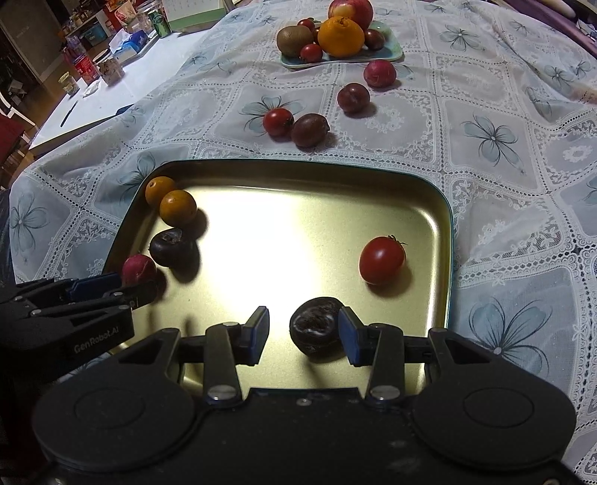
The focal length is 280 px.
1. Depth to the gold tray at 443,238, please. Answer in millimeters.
Around 209 millimeters.
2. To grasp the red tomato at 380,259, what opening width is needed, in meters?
The red tomato at 380,259: about 0.032 meters.
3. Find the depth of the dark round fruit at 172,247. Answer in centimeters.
Maybe 23.6 centimeters.
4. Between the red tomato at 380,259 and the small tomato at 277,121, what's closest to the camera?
Closer: the red tomato
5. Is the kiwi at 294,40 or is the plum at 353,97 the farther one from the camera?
The kiwi is further away.
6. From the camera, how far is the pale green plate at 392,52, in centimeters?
The depth is 34.6 centimeters.
